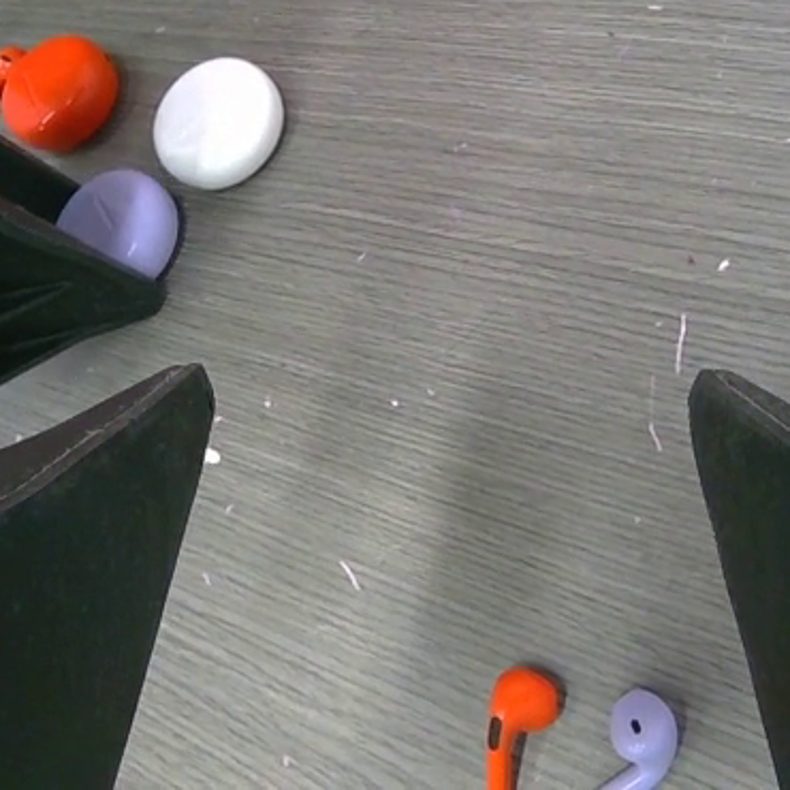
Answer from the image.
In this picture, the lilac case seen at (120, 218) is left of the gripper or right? Hmm, left.
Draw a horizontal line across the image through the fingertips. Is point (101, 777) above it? No.
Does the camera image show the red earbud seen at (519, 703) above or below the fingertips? In the camera image, the red earbud seen at (519, 703) is below the fingertips.
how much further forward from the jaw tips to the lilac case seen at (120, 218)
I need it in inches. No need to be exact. Approximately 5 in.
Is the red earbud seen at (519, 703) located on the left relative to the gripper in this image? no
